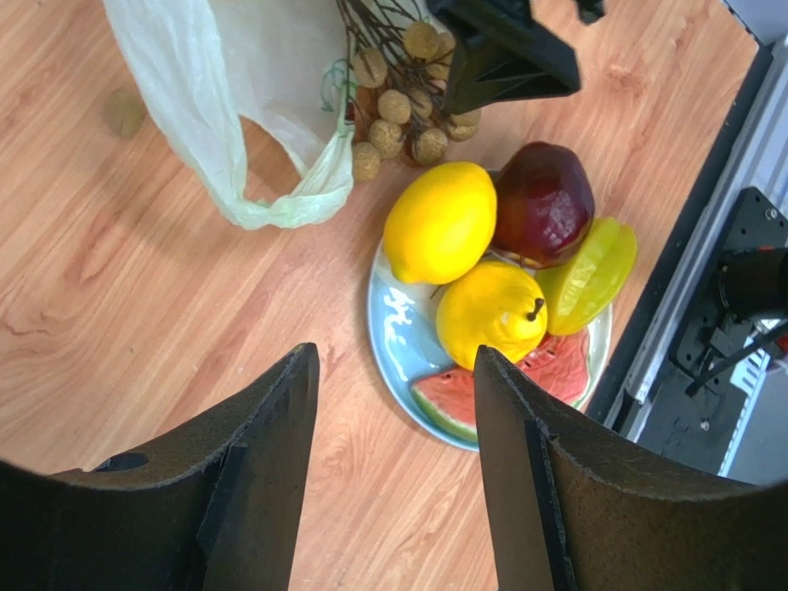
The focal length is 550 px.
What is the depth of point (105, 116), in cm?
33.1
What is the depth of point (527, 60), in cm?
26.2
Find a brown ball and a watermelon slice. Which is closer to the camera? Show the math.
Brown ball: pixel (366, 62), depth ≈ 35.9 cm
Watermelon slice: pixel (555, 364), depth ≈ 40.4 cm
Depths: 35.9 < 40.4
Closer: brown ball
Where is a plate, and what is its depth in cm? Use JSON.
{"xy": [411, 358], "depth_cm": 38.6}
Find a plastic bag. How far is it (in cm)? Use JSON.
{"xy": [204, 62], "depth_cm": 23.5}
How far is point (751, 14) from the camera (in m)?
0.608
